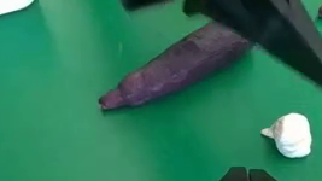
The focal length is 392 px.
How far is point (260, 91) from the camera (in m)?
0.359
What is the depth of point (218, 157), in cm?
31.5
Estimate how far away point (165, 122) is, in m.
0.332
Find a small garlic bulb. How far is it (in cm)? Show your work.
Position in the image: (288, 133)
Edges: (277, 119), (309, 153)
Size in the image = sqrt((309 - 277)^2 + (153 - 119)^2) = 47 px
Physical size: about 3.8 cm
Depth = focal length * physical size / size in the image = 392 * 3.8 / 47 = 31.7 cm
